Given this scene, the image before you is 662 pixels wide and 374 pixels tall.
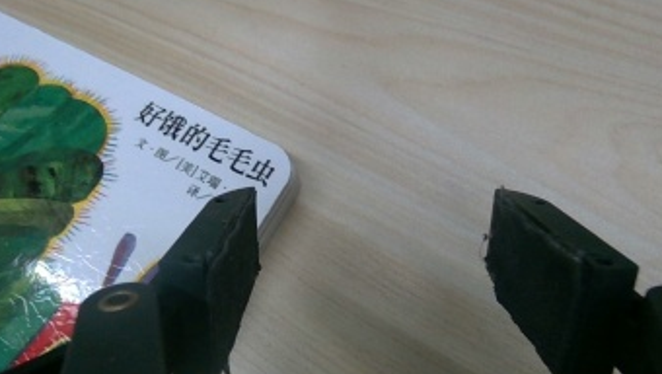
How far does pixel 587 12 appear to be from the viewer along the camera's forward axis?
0.492ft

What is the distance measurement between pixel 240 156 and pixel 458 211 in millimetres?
68

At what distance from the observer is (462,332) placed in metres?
0.114

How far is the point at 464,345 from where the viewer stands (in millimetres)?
113

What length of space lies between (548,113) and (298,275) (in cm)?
9.5

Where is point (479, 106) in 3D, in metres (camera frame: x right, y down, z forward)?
(0.050, -0.027, 0.141)

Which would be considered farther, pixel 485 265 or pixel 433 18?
pixel 433 18

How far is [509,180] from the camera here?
129 millimetres

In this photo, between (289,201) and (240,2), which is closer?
(289,201)

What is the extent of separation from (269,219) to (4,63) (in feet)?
0.380

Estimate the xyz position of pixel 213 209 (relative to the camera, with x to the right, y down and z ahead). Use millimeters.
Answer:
(-24, 5, 86)

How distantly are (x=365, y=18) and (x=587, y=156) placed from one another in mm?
92

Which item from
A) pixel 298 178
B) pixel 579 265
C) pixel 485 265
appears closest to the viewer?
pixel 579 265

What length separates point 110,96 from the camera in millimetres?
142

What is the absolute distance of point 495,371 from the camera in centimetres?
11.0

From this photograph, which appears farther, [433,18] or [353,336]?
[433,18]

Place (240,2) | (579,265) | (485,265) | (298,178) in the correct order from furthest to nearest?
(240,2), (298,178), (485,265), (579,265)

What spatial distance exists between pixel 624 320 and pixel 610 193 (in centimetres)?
7.2

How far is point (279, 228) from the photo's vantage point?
0.133 m

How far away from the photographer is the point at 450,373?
0.363 ft

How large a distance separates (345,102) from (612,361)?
0.107 m

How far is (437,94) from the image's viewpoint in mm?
144

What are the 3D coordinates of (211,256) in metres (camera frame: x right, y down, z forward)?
(-0.020, 0.011, 0.069)
